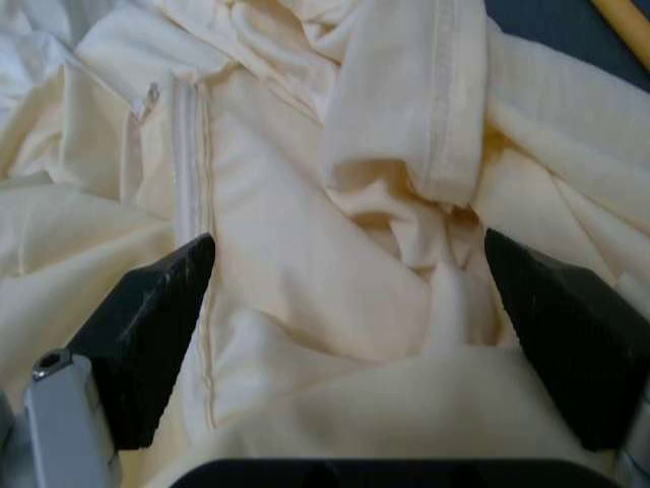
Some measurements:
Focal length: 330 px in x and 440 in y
Tell me the distance from the viewpoint to pixel (99, 228). I need it in inches. Number only.
Answer: 8.1
Tell me the distance from the viewpoint to pixel (365, 264). I need it in inches. Number only.
Answer: 6.0
Tell me the distance from the viewpoint to pixel (152, 109). I need it in inches. Number only.
Answer: 10.0
Tell me the distance from the viewpoint to pixel (138, 237). I need it in inches. Number only.
Answer: 7.9
Tell me the distance from the viewpoint to pixel (251, 22). I need it in inches. Number only.
Answer: 9.3
Tell me the distance from the viewpoint to pixel (173, 288). I need it in inches. Number only.
Answer: 3.7
What's the depth of pixel (72, 92) in this frame, in inches? Number only.
Answer: 10.2
Find the real distance, not the image one, between pixel (173, 288) and pixel (138, 237). I need it in inches. Number only.
Answer: 5.0
